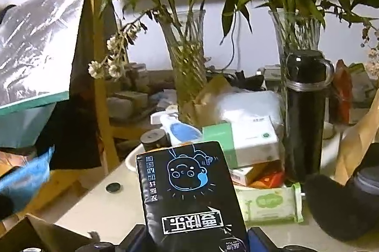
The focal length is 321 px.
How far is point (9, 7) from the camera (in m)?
1.045
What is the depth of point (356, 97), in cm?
84.5
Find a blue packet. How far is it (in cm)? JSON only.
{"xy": [26, 182], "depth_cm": 22.4}
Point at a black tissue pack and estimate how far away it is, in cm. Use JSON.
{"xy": [192, 206], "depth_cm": 13.3}
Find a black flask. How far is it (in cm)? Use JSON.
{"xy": [303, 116], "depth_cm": 48.1}
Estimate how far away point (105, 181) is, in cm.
66.6
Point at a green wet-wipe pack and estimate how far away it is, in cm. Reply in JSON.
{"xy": [269, 204], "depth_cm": 49.4}
